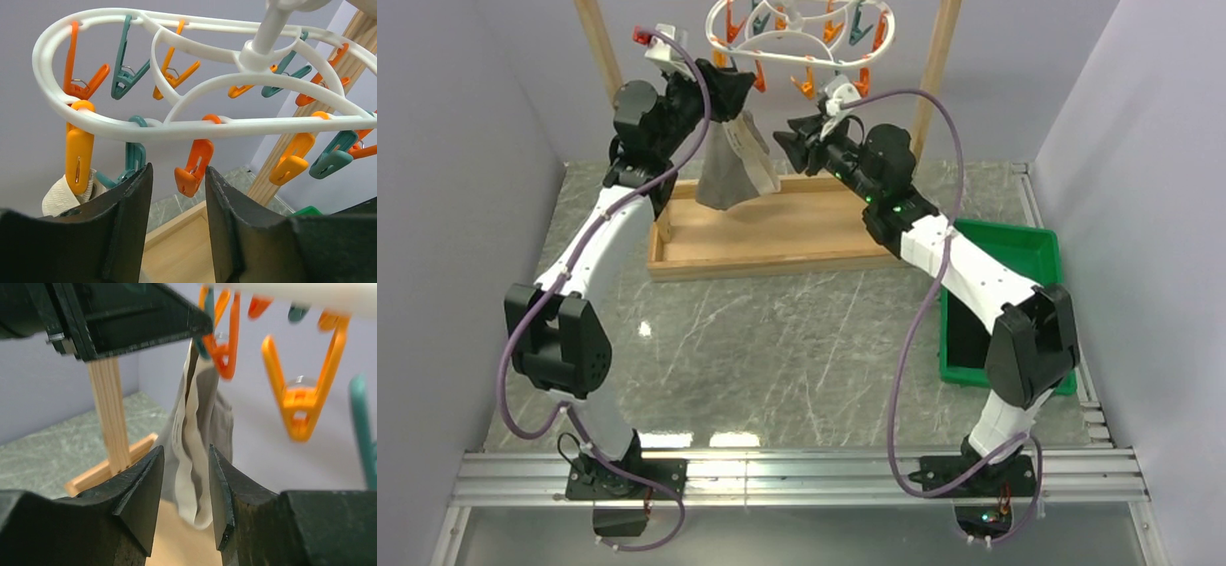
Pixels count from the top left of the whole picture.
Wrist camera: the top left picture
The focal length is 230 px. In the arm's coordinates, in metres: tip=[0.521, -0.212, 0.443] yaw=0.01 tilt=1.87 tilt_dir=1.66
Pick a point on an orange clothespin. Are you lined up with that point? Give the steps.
Orange clothespin: at (193, 167)
Spot straight below the gripper: (178, 170)
Offset right in the picture ≈ 0.013 m
Offset up in the picture ≈ 0.019 m
Picture right, in the arm's axes = (cos(yaw), sin(yaw)) = (cos(0.01), sin(0.01)) = (1.000, 0.010)
Picture up, in the arm's axes = (-sin(yaw), cos(yaw)) = (-0.010, 1.000)
Move = offset right × picture right + offset up × picture up = 0.013 × (1.000, 0.010) + 0.019 × (-0.010, 1.000) = (0.013, 0.019) m
New position = tip + move = (0.521, -0.212) + (0.013, 0.019) = (0.534, -0.193) m
Length of the move = √(0.013² + 0.019²) = 0.023 m
Lined up (within 0.02 m)? 0.023 ≥ 0.02, so no
